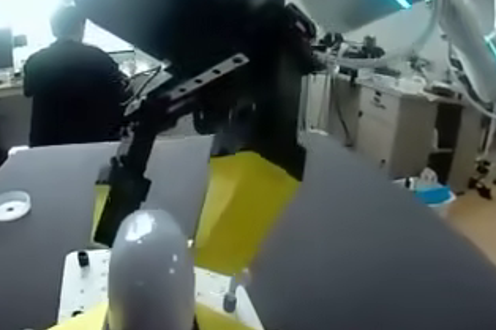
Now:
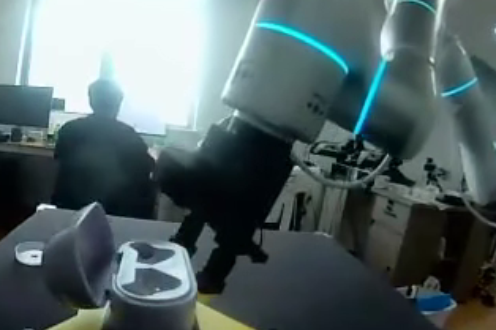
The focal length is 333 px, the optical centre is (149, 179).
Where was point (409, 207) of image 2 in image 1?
[398, 98]
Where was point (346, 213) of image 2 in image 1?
[333, 105]
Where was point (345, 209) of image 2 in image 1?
[331, 100]
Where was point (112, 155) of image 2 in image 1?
[84, 81]
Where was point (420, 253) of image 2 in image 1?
[414, 145]
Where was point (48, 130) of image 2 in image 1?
[13, 68]
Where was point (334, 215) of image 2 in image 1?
[320, 107]
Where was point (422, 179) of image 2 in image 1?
[407, 69]
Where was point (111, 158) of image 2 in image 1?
[82, 85]
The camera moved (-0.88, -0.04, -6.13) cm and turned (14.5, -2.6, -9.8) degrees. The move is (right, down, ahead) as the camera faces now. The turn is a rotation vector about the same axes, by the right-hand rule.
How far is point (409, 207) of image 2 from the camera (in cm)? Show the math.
In image 1: (398, 98)
Lens distortion: too large to triangulate
Depth ≈ 133.8 cm
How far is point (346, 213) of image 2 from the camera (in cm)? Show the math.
In image 1: (333, 105)
Lens distortion: too large to triangulate
Depth ≈ 206.2 cm
